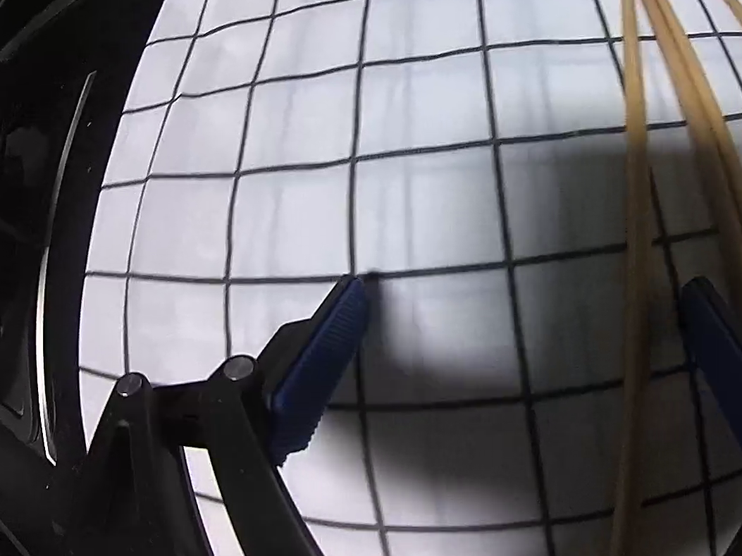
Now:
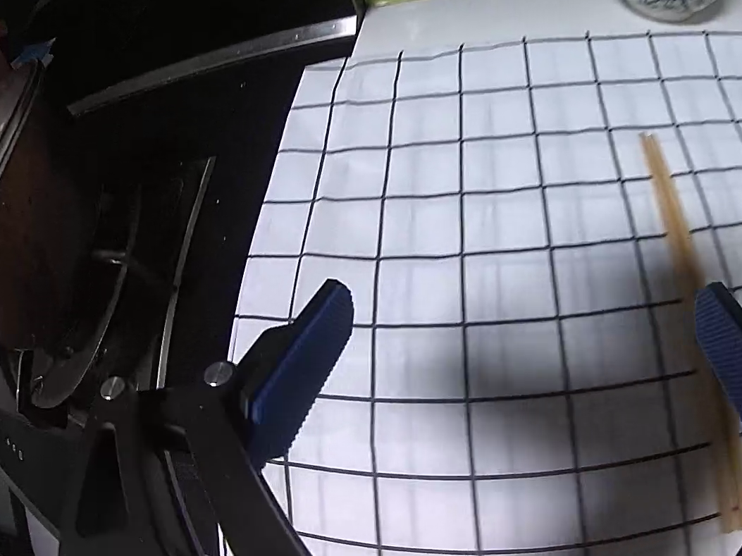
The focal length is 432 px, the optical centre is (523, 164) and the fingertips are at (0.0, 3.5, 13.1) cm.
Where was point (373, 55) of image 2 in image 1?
out of view
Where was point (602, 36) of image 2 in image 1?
out of view
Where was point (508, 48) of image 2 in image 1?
out of view
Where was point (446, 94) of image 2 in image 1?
out of view
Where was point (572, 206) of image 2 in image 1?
[532, 75]
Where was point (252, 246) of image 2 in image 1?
[105, 175]
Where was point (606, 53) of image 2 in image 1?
out of view
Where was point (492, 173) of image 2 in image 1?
[408, 34]
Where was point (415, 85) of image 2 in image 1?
out of view
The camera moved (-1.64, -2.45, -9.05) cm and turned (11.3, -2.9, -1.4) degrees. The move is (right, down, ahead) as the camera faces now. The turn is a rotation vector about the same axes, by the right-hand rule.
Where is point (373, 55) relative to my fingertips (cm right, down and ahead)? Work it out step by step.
In image 1: out of view, so can't triangulate
Depth by eye ≈ 31.3 cm
Right of the camera ≈ -11.7 cm
Down from the camera ≈ -8.4 cm
From the fingertips = (right, down, depth) - fingertips = (-11.7, -8.4, 31.3) - (0.0, 3.5, 13.1) = (-11.7, -11.9, 18.2) cm
Would the fingertips close on that exact spot? no
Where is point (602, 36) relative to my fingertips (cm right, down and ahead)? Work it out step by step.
In image 1: out of view, so can't triangulate
Depth by eye ≈ 30.6 cm
Right of the camera ≈ 5.8 cm
Down from the camera ≈ -9.4 cm
From the fingertips = (right, down, depth) - fingertips = (5.8, -9.4, 30.6) - (0.0, 3.5, 13.1) = (5.8, -12.9, 17.5) cm
Would the fingertips close on that exact spot? no
